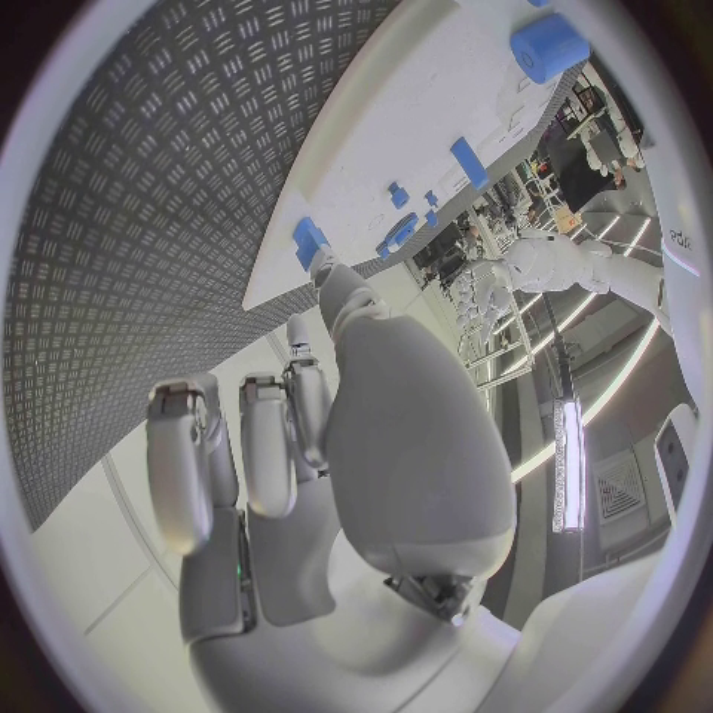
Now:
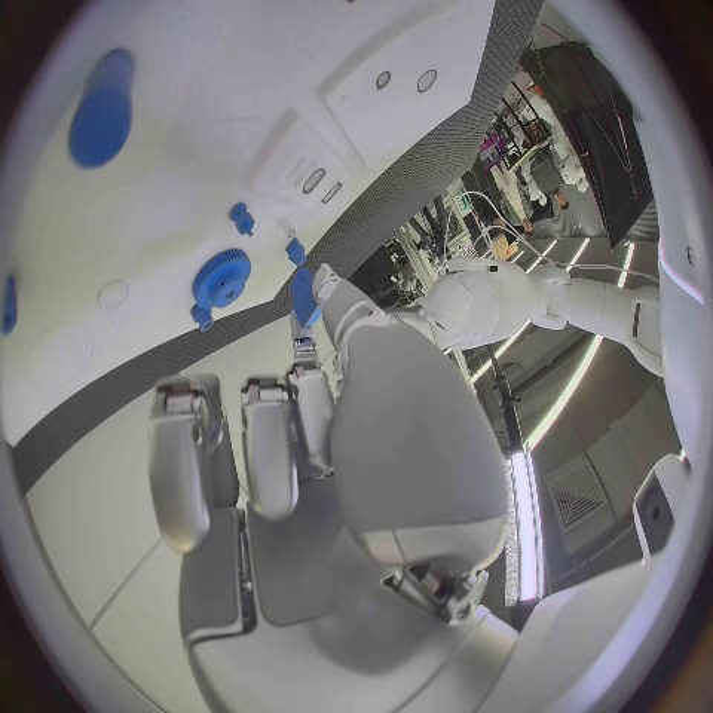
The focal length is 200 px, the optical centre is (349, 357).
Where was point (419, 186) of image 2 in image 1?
[496, 173]
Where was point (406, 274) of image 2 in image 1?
[470, 240]
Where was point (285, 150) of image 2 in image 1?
[452, 174]
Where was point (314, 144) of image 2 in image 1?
[462, 169]
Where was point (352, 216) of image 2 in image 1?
[453, 199]
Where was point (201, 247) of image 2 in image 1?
[394, 217]
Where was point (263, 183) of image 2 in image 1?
[436, 188]
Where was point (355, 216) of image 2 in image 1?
[454, 198]
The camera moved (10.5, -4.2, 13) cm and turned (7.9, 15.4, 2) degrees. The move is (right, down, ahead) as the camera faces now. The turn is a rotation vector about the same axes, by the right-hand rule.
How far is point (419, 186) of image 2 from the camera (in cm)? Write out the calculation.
In image 1: (496, 173)
Lens distortion: too large to triangulate
Depth by eye ≈ 34.9 cm
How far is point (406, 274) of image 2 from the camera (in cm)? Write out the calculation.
In image 1: (470, 240)
Lens distortion: too large to triangulate
Depth by eye ≈ 180.0 cm
